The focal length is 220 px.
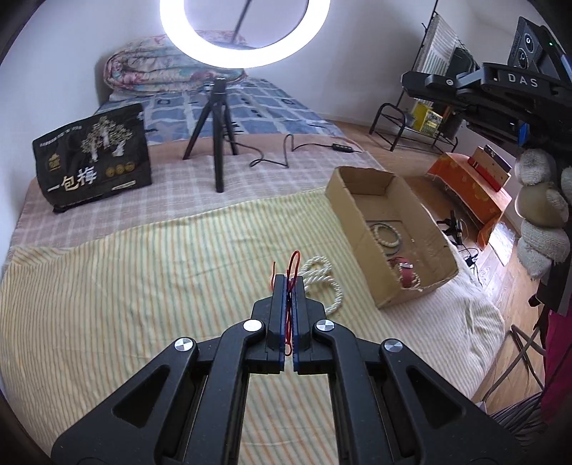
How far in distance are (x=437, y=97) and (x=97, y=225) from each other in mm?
445

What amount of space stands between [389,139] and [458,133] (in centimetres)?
145.9

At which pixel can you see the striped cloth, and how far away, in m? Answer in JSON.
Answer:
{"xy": [143, 279], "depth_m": 0.230}

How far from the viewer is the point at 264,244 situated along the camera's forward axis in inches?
12.43

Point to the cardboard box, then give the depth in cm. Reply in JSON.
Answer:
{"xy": [352, 214], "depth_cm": 33.7}

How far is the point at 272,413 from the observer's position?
0.166 meters

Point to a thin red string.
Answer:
(294, 260)

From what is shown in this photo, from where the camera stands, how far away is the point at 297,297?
0.100m

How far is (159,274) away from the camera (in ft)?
0.796

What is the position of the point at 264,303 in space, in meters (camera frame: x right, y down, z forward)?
(-0.010, 0.036, 0.097)

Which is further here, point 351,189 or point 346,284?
point 351,189

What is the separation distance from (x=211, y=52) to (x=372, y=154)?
1.536 m

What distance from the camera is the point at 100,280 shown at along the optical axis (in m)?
0.204

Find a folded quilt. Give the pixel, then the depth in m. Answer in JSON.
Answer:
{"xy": [161, 64], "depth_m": 0.668}

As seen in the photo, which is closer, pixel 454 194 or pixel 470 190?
pixel 470 190

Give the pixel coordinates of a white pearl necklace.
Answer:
[323,282]

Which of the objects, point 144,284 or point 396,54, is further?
point 396,54

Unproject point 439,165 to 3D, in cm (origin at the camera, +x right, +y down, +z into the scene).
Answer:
(120.7, -47.4, 138.6)

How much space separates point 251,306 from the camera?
0.248 meters

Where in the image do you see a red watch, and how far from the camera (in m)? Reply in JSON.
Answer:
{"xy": [405, 270], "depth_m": 0.257}

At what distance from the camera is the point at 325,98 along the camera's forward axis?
66.70 inches

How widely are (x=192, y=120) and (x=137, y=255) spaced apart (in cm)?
51.9

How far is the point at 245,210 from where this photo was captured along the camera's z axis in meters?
0.350
